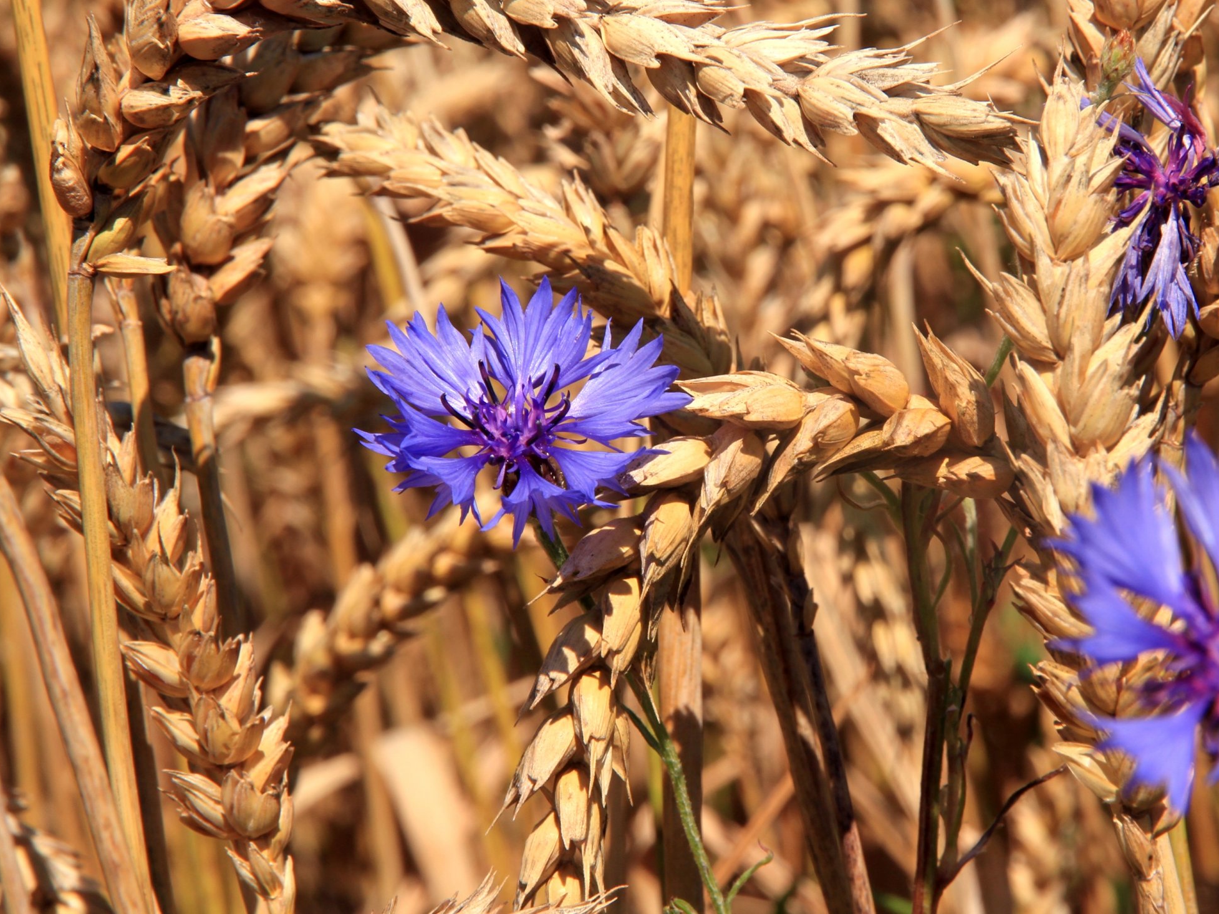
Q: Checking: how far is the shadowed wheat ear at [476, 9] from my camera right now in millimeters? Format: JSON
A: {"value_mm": 190}
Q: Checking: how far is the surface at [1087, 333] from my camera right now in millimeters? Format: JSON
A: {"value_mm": 169}
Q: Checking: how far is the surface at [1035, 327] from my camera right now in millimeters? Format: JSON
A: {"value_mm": 172}
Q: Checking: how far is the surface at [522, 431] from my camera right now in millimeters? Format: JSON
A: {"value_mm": 194}
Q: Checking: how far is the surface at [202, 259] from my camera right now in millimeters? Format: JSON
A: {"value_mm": 241}
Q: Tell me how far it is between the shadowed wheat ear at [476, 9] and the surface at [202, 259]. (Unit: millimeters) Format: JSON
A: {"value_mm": 76}
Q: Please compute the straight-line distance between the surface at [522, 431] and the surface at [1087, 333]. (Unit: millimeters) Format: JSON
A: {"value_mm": 68}
